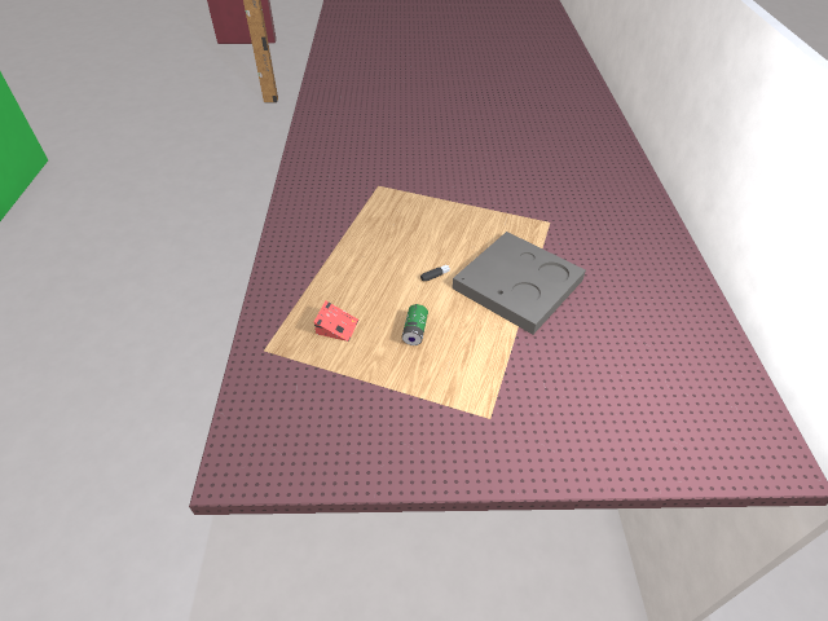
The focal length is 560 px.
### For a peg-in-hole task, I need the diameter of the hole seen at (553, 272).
0.053 m

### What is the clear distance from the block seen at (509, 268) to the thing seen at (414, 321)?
0.083 m

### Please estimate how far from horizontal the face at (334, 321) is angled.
28°

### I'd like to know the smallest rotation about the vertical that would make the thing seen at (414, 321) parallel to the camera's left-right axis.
80°

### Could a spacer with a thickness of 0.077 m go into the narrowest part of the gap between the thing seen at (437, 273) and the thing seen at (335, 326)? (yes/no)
yes

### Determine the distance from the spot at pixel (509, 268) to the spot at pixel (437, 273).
0.125 m

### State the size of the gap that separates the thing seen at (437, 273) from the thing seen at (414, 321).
0.083 m

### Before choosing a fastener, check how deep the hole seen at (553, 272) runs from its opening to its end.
0.007 m

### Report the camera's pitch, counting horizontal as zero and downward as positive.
47°

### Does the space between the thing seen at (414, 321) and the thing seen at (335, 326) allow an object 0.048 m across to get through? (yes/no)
yes

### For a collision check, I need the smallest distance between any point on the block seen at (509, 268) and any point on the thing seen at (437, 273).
0.029 m

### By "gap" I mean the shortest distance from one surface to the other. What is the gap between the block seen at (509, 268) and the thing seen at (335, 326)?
0.174 m

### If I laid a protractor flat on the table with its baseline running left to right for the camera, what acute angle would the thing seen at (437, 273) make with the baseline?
30°

